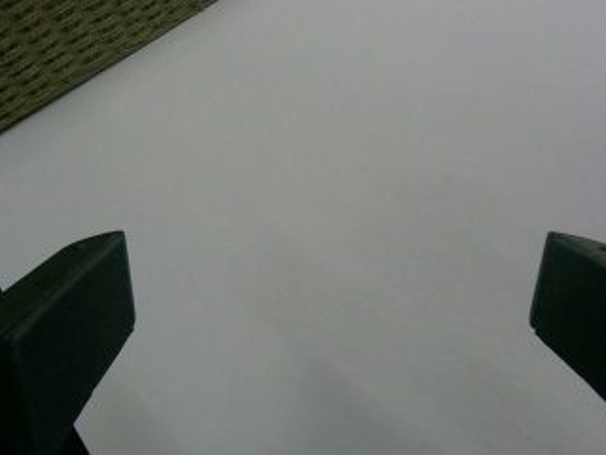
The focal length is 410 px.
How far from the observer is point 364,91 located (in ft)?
0.983

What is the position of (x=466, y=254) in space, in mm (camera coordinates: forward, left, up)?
(212, -83, -14)

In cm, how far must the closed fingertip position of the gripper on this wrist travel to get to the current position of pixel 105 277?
5.6

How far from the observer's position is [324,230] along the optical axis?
23.6 centimetres

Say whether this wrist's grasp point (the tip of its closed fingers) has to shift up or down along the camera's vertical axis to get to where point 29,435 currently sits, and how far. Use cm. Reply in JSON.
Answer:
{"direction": "down", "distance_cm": 2.3}

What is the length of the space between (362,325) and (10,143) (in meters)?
0.334

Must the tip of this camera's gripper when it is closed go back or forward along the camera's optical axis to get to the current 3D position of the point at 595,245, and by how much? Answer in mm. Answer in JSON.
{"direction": "back", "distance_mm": 27}

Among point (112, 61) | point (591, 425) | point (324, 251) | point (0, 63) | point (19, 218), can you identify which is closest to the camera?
point (591, 425)

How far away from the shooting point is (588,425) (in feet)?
0.529

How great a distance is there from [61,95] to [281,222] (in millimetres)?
272

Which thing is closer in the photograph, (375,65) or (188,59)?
(375,65)

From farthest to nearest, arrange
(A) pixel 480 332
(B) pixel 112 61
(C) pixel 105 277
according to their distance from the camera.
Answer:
(B) pixel 112 61, (A) pixel 480 332, (C) pixel 105 277

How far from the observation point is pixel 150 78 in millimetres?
362

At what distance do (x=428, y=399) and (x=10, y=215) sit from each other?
0.300 m

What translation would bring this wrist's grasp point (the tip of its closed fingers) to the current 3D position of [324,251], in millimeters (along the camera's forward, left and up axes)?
(115, -6, -7)

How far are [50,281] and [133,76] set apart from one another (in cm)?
35.2

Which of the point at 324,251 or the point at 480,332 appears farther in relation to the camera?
the point at 324,251

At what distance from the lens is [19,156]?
12.92 inches

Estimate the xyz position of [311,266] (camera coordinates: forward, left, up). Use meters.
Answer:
(0.224, -0.004, -0.021)

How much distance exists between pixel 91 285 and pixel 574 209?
0.230m

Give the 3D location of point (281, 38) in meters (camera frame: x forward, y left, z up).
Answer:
(0.362, 0.019, 0.166)

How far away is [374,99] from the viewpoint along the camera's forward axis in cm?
29.3

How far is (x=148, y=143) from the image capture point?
310 millimetres

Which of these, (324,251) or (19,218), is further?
(19,218)

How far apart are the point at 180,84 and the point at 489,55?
0.800ft

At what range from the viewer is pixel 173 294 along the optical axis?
0.228m

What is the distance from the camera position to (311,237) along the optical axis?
23.4cm
